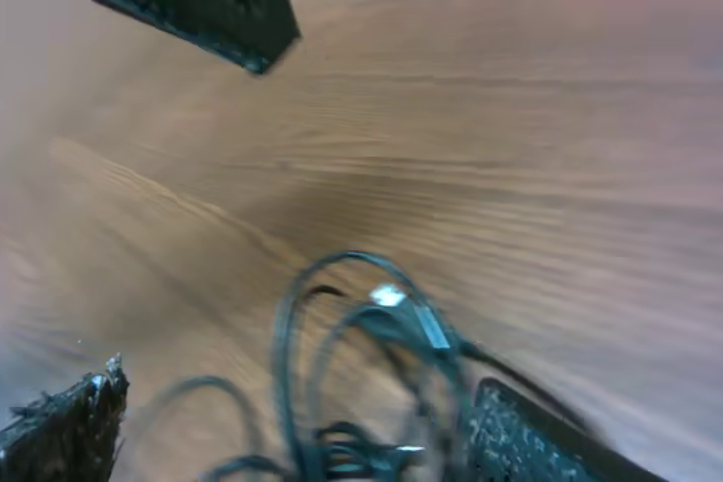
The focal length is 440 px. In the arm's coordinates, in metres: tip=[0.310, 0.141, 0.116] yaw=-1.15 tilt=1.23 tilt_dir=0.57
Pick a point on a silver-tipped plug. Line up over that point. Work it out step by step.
Silver-tipped plug: pixel (406, 315)
Spot straight below the gripper: below the image
Offset right in the image ≈ 0.010 m
Offset up in the image ≈ 0.102 m
Image right, in the arm's axes = (cos(yaw), sin(yaw)) = (cos(-1.15), sin(-1.15)) = (0.408, -0.913)
Image up, in the arm's axes = (-sin(yaw), cos(yaw)) = (0.913, 0.408)
Move = offset right * image right + offset up * image up = 0.010 * (0.408, -0.913) + 0.102 * (0.913, 0.408) = (0.097, 0.032) m
Target = tip + move = (0.310, 0.141) + (0.097, 0.032) = (0.407, 0.173) m
Distance to move = sqrt(0.097^2 + 0.032^2) = 0.102 m
Lined up before the move (within 0.02 m)? 0.102 >= 0.02, so no
